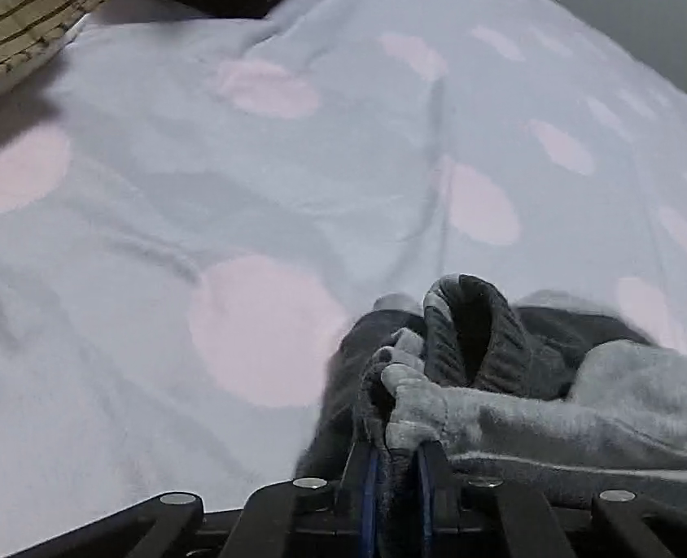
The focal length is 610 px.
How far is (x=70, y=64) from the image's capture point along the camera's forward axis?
0.998ft

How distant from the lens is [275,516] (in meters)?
0.090

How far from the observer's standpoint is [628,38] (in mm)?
1637

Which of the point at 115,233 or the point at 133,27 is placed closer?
the point at 115,233

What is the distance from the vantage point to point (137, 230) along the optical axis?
0.249m

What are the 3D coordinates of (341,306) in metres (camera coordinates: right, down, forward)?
(-0.001, 0.012, 0.269)

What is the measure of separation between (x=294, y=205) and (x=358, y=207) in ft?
0.125

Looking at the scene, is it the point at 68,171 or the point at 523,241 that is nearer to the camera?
the point at 68,171

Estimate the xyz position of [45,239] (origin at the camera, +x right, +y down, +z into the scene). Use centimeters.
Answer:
(-12.2, -1.7, 22.7)

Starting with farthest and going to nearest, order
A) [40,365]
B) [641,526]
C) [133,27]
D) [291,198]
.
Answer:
1. [133,27]
2. [291,198]
3. [40,365]
4. [641,526]

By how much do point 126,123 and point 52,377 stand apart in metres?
0.152

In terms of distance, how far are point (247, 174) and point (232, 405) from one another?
13.3 centimetres

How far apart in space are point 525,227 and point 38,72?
30.8 centimetres

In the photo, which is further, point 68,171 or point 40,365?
point 68,171

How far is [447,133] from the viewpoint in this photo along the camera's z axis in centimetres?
41.4

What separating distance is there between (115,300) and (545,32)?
0.753 meters

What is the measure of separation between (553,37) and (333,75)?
20.64 inches

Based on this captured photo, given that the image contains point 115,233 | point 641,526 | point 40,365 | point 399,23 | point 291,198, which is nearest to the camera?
point 641,526

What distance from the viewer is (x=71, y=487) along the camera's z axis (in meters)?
0.169

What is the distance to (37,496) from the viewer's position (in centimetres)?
16.2

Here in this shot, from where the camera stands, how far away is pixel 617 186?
19.50 inches

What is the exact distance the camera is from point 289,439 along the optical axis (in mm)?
214

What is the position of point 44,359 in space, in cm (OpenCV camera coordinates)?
(-10.6, 2.7, 19.4)
